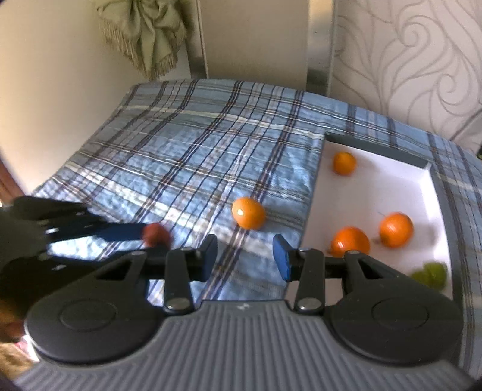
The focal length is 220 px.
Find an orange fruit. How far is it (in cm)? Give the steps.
Location: (248, 212)
Endpoints: (232, 208), (265, 219)
Size in the image = √((265 - 232)² + (219 - 208)²) = 35 px
Actual size ≈ 3.6 cm
Distance = focal length · actual size / size in the image = 220 · 3.6 / 35 = 22.6 cm
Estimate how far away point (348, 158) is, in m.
0.270
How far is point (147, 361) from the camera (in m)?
0.033
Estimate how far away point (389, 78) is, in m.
0.428
